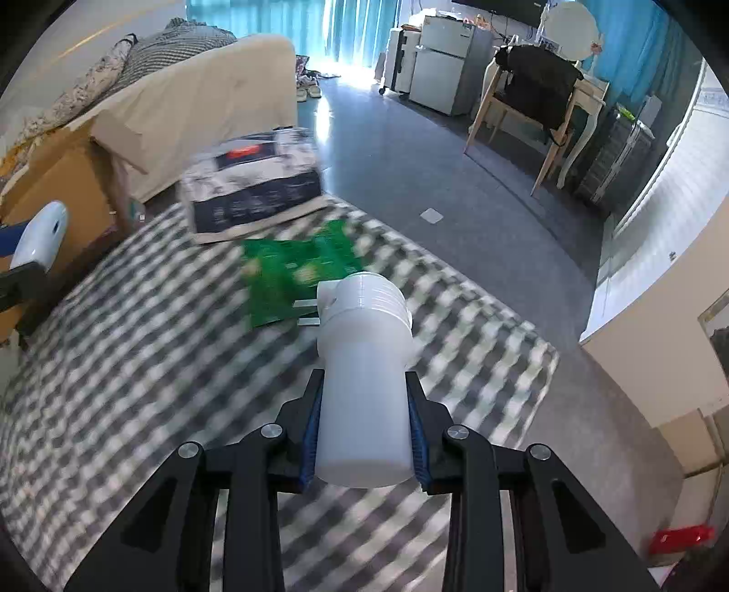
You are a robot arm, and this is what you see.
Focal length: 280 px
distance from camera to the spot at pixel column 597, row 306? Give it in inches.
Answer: about 32.4 in
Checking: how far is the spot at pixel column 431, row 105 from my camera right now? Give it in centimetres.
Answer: about 170.3 cm
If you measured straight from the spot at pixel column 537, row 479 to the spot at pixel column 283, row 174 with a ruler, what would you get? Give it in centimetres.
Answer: about 22.5 cm
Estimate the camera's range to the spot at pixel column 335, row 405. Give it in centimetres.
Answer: about 9.2 cm
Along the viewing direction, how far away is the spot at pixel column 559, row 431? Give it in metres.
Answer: about 0.620 m
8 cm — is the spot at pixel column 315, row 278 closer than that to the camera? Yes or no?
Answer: no
